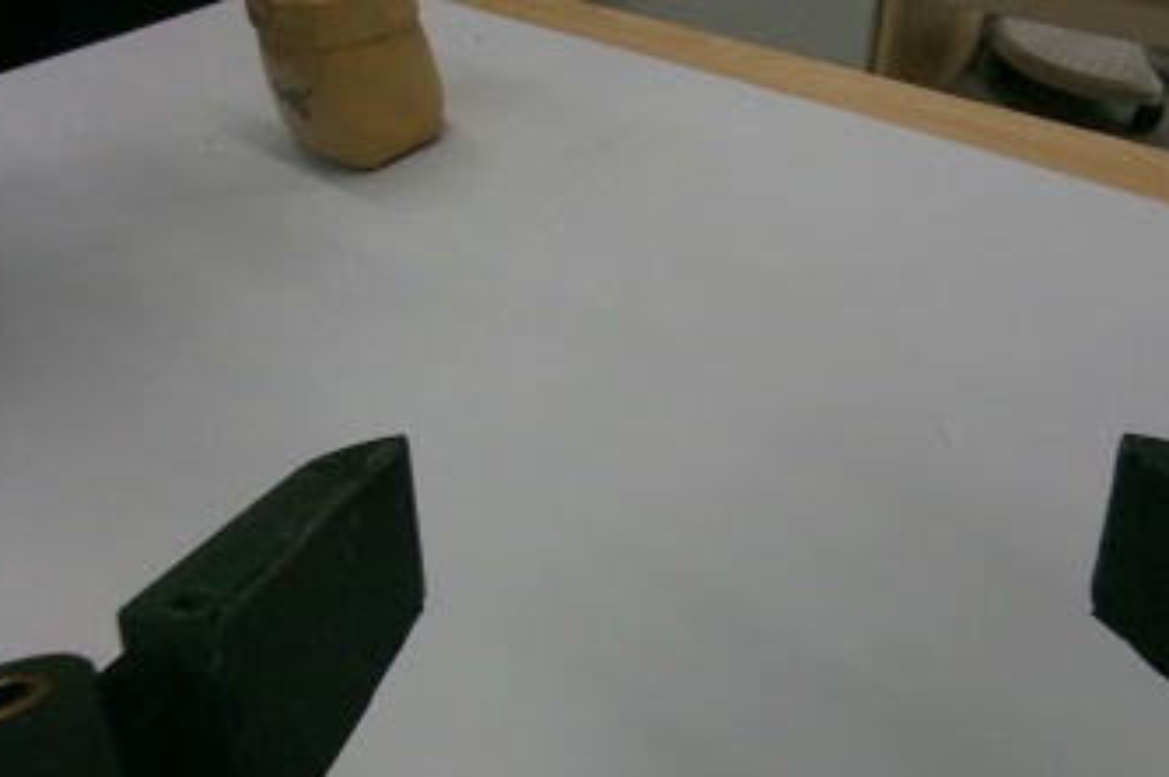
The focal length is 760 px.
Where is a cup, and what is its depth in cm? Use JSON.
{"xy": [348, 82], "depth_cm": 33.6}
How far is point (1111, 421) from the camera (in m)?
0.250
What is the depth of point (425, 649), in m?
0.199
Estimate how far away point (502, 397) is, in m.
0.262
